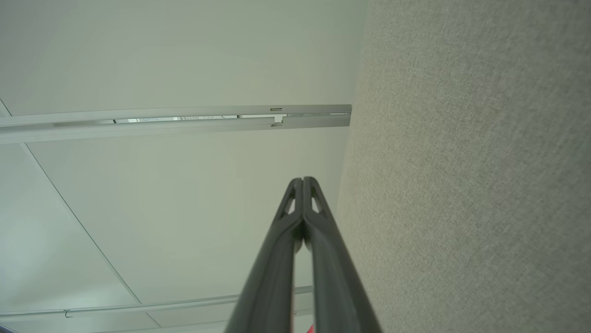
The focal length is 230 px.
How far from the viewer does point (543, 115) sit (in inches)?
4.60

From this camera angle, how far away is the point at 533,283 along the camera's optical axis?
12.2 cm

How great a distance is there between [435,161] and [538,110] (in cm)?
8.6

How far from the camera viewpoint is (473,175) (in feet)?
0.536

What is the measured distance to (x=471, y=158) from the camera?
165 millimetres

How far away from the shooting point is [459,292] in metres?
0.175

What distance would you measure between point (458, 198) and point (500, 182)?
1.45 inches

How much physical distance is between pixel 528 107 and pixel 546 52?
0.029 metres

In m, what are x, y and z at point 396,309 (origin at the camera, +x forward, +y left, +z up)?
(0.270, -0.123, -0.174)

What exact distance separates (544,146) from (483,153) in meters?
0.037

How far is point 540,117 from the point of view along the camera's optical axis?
4.66 inches

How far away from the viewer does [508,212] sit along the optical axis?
0.452 feet

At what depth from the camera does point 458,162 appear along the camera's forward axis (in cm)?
17.6

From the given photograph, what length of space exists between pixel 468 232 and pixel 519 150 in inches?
2.75

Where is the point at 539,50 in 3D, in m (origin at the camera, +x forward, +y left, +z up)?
(0.116, -0.133, 0.063)

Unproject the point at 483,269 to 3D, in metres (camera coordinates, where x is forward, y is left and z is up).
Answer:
(0.153, -0.131, -0.072)

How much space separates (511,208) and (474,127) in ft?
0.194

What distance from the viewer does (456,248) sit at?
0.178 m
